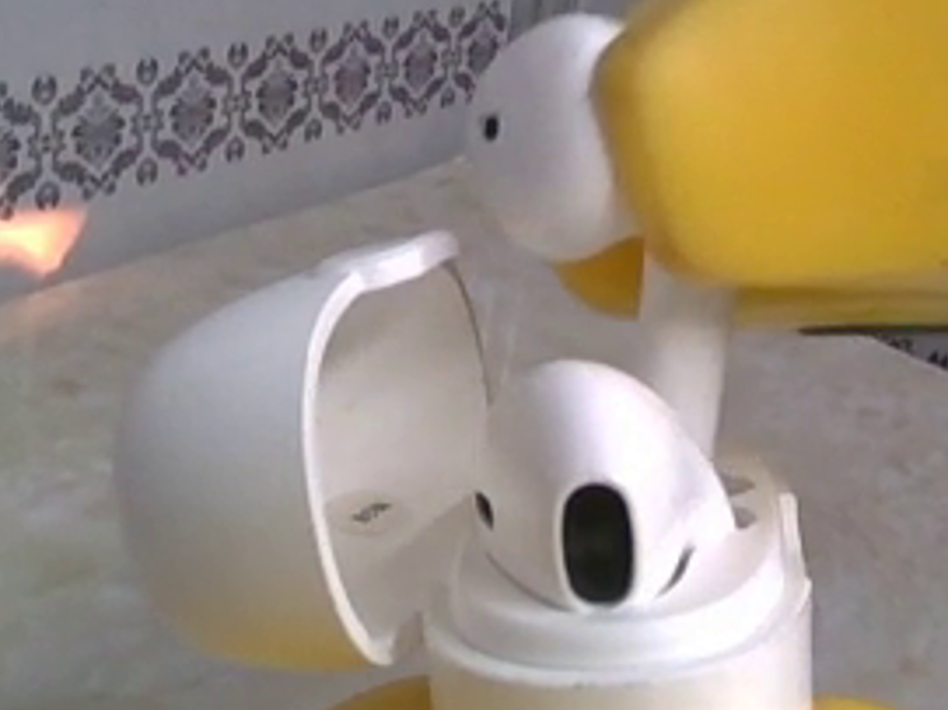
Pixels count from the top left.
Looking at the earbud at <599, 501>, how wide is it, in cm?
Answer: 1.2 centimeters.
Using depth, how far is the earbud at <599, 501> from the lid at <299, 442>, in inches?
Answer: 0.6 inches.
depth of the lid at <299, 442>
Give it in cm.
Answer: 6.7 centimeters.
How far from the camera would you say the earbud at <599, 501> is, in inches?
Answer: 2.7 inches.
